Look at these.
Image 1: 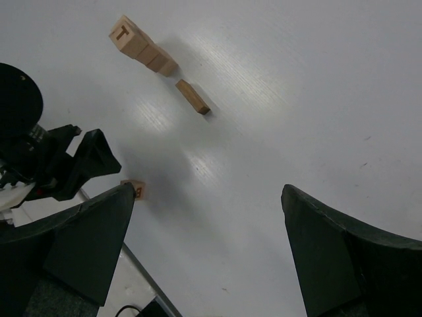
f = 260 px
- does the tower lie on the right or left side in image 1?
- Left.
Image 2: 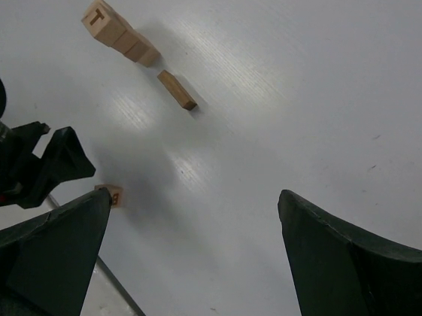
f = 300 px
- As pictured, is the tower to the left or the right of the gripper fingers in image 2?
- Left.
